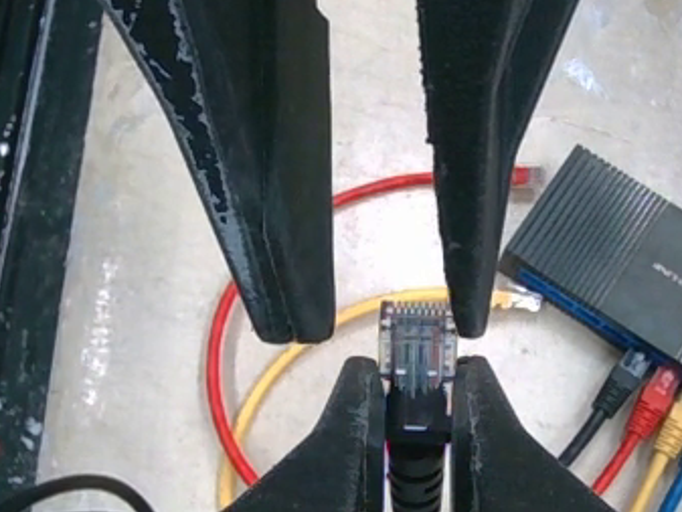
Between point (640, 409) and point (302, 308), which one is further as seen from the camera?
point (640, 409)

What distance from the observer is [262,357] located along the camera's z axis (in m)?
0.405

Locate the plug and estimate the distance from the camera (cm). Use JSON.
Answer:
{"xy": [415, 336], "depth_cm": 12.9}

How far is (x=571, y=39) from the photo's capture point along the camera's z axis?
0.458 metres

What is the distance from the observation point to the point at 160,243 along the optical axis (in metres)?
0.427

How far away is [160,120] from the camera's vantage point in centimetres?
45.1

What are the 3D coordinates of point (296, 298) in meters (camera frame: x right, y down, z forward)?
(-0.006, 0.006, 0.131)

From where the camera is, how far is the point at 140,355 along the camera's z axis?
409 millimetres

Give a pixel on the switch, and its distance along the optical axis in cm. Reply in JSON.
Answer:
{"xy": [674, 308], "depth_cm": 37.7}

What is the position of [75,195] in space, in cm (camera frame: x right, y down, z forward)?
(-12.6, -2.9, 43.9)

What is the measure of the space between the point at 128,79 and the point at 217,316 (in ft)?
0.459

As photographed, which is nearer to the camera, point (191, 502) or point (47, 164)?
point (191, 502)

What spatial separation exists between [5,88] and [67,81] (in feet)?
0.098

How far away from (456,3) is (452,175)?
0.072 ft

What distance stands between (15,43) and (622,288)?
323 mm

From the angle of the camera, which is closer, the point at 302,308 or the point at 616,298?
the point at 302,308

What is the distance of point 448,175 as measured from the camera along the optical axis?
0.360 ft

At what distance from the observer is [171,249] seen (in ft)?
1.397

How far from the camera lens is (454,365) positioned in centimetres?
13.0
